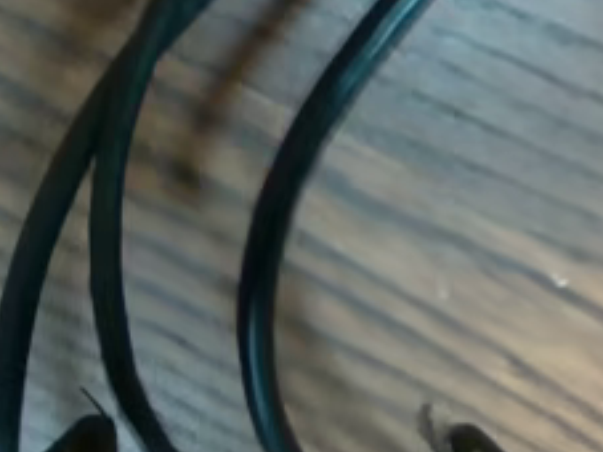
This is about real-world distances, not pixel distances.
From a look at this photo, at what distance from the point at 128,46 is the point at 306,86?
0.089 feet

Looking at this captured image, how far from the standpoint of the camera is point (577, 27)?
0.434 ft

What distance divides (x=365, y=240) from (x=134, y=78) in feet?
0.144

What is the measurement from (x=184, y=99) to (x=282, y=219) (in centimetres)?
2.4

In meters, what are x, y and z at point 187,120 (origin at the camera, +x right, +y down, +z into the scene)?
(-0.017, -0.016, 0.129)

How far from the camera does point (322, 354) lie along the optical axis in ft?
0.465

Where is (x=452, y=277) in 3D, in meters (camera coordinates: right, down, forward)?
(0.024, 0.008, 0.141)

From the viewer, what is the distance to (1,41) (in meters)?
0.122

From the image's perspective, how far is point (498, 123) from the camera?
0.135 meters

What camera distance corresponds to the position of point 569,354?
0.484ft

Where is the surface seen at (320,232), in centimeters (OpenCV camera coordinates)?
(0.3, 0.1, 13.6)

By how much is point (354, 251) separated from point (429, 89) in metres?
0.028

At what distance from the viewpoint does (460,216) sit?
0.454 feet

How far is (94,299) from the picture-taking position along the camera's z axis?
0.133 meters

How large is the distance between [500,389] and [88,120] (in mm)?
80

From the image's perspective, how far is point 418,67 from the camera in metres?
0.131

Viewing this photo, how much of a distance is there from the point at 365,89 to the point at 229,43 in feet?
0.071

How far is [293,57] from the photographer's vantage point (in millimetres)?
128
